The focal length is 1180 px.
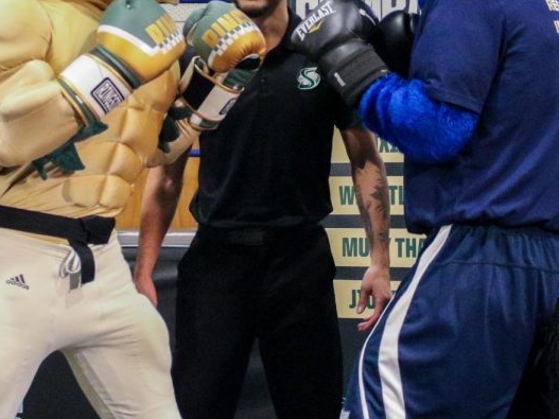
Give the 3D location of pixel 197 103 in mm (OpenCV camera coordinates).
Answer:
(-171, -222, 2466)

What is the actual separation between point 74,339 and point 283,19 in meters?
1.04

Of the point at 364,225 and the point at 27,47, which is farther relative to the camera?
the point at 364,225

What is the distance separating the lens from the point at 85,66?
209cm

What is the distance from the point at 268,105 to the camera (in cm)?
282

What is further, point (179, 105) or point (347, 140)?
point (347, 140)

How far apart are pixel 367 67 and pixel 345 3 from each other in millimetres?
181

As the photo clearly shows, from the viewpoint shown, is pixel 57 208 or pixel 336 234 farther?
pixel 336 234

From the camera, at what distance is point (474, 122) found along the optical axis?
2.10m

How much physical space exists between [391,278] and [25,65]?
5.62 feet

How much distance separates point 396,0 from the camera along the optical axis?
3.55m

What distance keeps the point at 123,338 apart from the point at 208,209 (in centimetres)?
58

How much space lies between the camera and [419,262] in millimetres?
2183

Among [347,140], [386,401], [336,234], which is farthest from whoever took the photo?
[336,234]

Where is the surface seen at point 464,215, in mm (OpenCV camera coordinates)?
(335, 11, 2145)

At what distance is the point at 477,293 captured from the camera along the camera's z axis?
2.10 m

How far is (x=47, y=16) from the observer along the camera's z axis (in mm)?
2234

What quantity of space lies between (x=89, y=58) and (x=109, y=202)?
1.10ft

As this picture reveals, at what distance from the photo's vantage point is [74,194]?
227 centimetres

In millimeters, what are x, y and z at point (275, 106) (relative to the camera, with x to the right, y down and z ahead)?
(-10, -246, 2817)

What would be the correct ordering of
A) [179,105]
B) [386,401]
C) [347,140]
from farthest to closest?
[347,140] > [179,105] > [386,401]

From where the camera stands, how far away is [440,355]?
6.84 ft

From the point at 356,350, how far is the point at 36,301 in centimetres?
156
